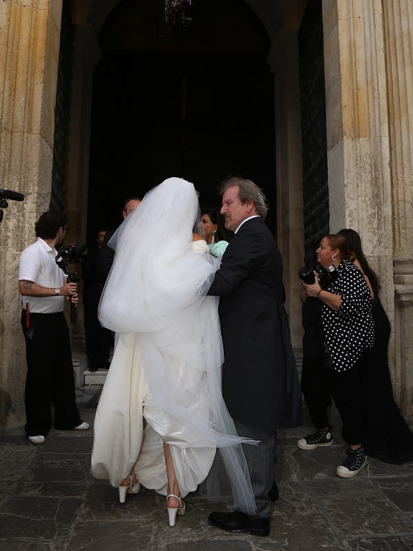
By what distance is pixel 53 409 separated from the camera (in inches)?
177

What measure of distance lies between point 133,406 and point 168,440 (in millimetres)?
267

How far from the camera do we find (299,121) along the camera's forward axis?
7715mm

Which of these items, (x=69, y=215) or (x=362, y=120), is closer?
(x=362, y=120)

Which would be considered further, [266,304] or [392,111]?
[392,111]

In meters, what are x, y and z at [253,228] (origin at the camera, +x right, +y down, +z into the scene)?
(0.27, -0.27, 2.48)

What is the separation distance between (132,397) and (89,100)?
6.75 m

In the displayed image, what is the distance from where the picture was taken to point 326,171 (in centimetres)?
505

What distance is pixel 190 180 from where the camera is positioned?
804 centimetres

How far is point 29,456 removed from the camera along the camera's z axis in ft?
11.1

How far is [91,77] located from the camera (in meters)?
7.77

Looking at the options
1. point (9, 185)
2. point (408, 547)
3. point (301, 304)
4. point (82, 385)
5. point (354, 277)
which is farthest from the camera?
point (301, 304)

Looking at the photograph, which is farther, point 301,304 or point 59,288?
point 301,304

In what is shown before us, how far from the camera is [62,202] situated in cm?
541

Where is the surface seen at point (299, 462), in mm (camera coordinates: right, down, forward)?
(706, 1426, 3340)

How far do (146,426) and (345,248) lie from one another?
2.06 metres

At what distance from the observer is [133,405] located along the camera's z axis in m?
2.42

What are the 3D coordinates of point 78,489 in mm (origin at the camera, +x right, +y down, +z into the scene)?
(-830, 1382, 2830)

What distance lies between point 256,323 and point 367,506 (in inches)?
52.8

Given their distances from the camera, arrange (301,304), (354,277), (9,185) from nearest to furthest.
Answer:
(354,277), (9,185), (301,304)

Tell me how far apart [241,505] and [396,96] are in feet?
13.5

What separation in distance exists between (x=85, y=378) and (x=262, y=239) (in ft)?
12.6

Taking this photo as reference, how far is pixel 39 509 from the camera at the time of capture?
2.54 metres
